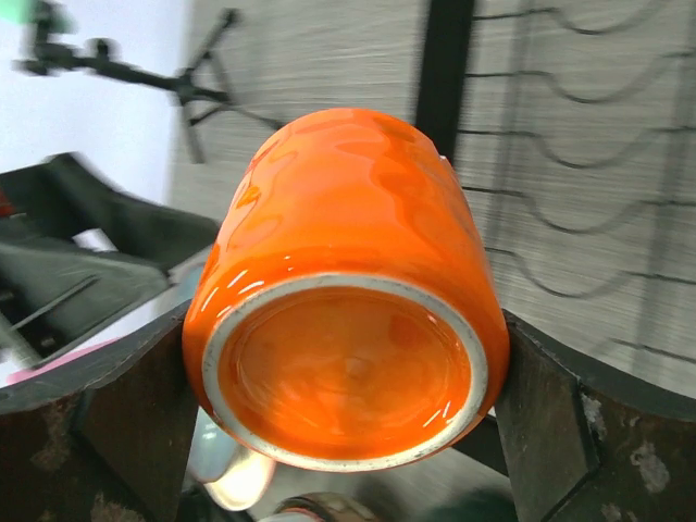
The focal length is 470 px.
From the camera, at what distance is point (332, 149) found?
0.427 ft

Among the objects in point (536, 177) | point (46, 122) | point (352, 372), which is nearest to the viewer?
point (352, 372)

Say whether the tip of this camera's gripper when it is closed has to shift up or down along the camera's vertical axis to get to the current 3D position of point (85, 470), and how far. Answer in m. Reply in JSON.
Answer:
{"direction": "down", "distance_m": 0.017}

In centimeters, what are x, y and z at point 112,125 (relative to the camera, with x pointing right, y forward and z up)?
(-35.9, 72.0, 20.6)

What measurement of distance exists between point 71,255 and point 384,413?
17.9cm

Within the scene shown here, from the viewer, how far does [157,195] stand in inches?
28.96

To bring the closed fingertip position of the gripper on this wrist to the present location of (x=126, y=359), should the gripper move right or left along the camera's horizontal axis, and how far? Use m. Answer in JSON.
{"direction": "left", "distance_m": 0.046}

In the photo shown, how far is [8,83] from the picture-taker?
62.5cm

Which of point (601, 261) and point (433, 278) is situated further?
point (601, 261)

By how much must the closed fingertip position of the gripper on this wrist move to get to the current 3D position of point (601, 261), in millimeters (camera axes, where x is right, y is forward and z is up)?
(143, 111, 17)

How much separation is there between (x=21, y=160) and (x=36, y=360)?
21.63 inches

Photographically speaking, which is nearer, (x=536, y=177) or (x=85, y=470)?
(x=85, y=470)

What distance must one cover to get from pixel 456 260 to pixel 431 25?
1.006 feet

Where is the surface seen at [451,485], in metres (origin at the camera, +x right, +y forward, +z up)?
(0.074, 0.331, -0.160)

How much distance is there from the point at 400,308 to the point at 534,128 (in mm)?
232

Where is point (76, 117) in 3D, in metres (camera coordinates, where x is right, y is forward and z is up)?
(-0.394, 0.686, 0.208)

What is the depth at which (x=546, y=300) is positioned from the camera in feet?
0.929

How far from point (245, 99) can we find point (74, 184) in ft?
0.948

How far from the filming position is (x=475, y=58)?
1.058 feet

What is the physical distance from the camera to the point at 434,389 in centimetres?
11.7

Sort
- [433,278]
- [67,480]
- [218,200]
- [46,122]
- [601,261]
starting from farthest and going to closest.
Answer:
[46,122], [218,200], [601,261], [433,278], [67,480]

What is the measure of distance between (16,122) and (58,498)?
735mm

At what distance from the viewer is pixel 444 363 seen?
4.43 inches

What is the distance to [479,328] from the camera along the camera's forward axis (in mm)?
102

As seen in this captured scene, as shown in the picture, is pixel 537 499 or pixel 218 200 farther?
pixel 218 200

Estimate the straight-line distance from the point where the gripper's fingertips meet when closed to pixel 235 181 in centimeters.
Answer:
44.6

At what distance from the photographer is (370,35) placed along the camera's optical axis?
1.306 ft
